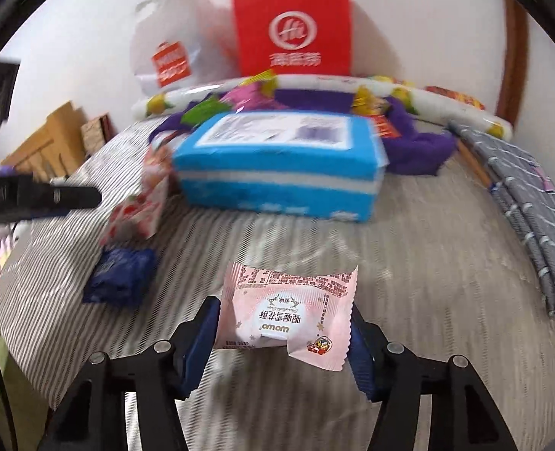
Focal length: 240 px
<question>Say which is more distant from the camera: point column 271, row 418 or point column 245, row 142.</question>
<answer>point column 245, row 142</answer>
<question>hey which is further back, point column 345, row 302 or point column 360, row 198</question>
<answer>point column 360, row 198</answer>
<question>please estimate depth for point column 113, row 267</question>
<answer>13.6 cm</answer>
<question>Estimate depth: point column 259, row 156.</question>
<answer>15.5 cm</answer>
<question>I want to know how far point column 449, row 213 is from the camera.</question>
<answer>18.0 cm</answer>
<question>How far are point column 271, row 418 and point column 113, row 267 from each other?</question>
<answer>14.1 cm</answer>
